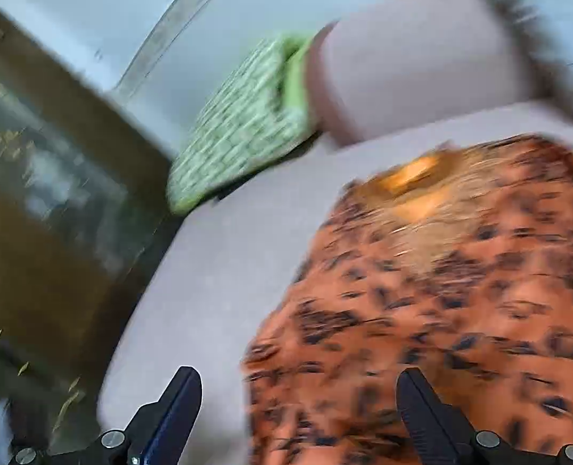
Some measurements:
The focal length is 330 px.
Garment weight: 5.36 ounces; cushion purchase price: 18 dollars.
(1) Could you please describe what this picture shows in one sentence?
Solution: The picture is a slightly blurry, tilted view of an orange and dark patterned garment spread on a pale grey surface, with a green patterned cushion behind it and two black gripper fingers at the bottom.
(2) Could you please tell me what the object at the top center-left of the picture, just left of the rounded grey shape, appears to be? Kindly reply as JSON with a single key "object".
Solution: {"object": "green and white patterned cushion"}
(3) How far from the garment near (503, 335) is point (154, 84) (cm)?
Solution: 133.2
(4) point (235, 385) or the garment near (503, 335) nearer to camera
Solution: garment near (503, 335)
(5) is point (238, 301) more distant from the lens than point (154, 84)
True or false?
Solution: False
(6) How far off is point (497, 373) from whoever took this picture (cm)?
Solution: 17.9
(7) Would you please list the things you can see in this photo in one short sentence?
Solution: I can see an orange garment with dark patterns, a green patterned cushion, a pale grey surface, a rounded grey shape with a brown edge, and two black gripper fingers.
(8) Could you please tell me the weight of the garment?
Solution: The garment weighs 5.36 ounces.
